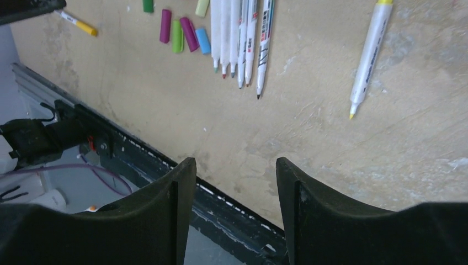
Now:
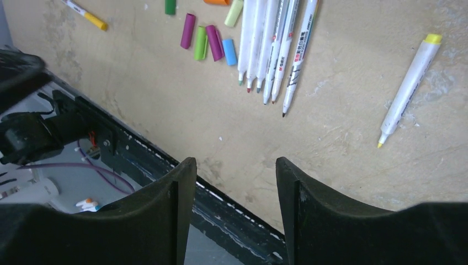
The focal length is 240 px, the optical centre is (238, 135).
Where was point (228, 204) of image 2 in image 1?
[219, 197]
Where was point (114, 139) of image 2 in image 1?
[111, 142]
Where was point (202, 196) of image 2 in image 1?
[194, 191]
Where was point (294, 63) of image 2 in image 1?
[261, 43]
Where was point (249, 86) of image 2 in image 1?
[224, 72]
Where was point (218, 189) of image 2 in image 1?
[208, 182]
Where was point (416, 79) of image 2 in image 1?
[373, 42]
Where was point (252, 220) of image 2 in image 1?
[242, 212]
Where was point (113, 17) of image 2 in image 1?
[101, 23]
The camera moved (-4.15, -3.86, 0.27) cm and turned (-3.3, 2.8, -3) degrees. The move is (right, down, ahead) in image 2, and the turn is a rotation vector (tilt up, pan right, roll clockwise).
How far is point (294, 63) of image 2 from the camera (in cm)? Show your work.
In image 1: (261, 43)
Lens distortion: small
With the camera's turn undone = (261, 43) rotated by (3.3, -2.8, 3) degrees = (255, 28)
Parallax in x = 255 − 294 = -39 px
Pixels from centre = 255 − 238 = 17 px
Depth = (focal length × move right − pixels from centre × move ahead) / parallax = (240 × (-4.15) − 17 × 0.27) / (-39) = (-996 − 4.59) / (-39) = -1000.59 / (-39) = 25.7 cm
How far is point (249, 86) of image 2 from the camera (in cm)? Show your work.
In image 1: (224, 72)
Lens distortion: small
With the camera's turn undone = (224, 72) rotated by (3.3, -2.8, 3) degrees = (216, 56)
Parallax in x = 216 − 249 = -33 px
Pixels from centre = 216 − 238 = -22 px
Depth = (focal length × move right − pixels from centre × move ahead) / parallax = (240 × (-4.15) − (-22) × 0.27) / (-33) = (-996 − (-5.94)) / (-33) = -990.06 / (-33) = 30.0 cm
